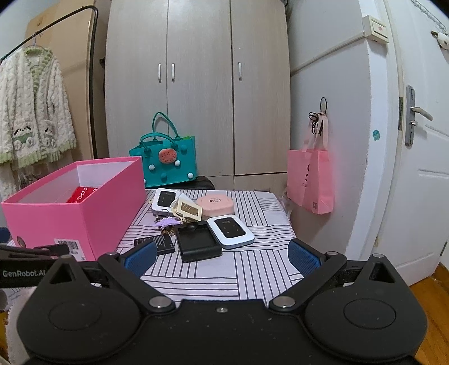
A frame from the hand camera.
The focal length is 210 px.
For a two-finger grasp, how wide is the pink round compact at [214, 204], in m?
I'd estimate 0.068 meters.
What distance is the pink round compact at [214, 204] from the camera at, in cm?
It's about 42.7 centimeters away.
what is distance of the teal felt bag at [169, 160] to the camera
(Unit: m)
0.916 meters.
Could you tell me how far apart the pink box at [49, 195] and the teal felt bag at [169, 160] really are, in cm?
Just about 61.5 centimeters.
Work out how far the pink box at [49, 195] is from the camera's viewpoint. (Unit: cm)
Maybe 33.8 centimeters.
